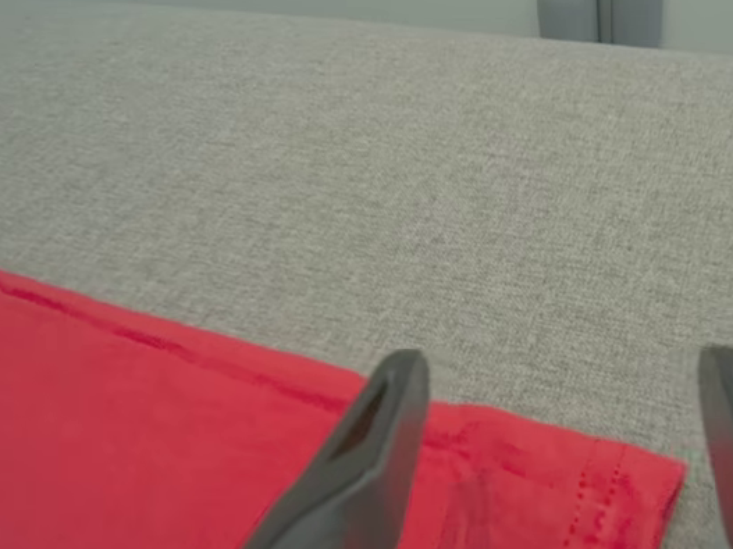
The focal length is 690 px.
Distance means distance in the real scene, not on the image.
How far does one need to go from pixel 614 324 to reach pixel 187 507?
0.097m

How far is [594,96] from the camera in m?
0.215

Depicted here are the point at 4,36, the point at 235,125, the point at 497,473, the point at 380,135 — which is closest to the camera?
the point at 497,473

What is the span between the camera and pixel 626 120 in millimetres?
203

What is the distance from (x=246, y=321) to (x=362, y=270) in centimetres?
3.0

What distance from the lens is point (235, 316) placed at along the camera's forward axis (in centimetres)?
17.9

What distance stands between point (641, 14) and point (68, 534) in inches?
20.24

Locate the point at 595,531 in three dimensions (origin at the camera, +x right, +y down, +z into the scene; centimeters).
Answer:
(4.0, 4.6, 11.5)

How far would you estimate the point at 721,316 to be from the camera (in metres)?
0.142

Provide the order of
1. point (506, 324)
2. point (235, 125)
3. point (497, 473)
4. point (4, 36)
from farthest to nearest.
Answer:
point (4, 36) → point (235, 125) → point (506, 324) → point (497, 473)

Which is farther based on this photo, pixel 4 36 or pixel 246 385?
pixel 4 36

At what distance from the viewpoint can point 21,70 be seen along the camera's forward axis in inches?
12.18

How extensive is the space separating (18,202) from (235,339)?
0.341 feet

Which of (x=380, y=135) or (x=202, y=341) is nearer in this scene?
(x=202, y=341)

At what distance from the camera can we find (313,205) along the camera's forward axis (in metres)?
0.203

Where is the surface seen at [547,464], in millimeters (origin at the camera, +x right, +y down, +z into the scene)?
(34, 37, 127)

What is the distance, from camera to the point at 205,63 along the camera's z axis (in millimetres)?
284

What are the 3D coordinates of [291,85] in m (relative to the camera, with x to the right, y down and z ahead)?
(-0.024, -0.066, 0.257)

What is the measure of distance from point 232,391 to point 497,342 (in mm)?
59

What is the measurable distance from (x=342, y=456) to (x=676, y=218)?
11.9 cm

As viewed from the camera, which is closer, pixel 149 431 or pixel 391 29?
pixel 149 431

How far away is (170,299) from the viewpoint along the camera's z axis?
18.9 cm

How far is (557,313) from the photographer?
0.154 m
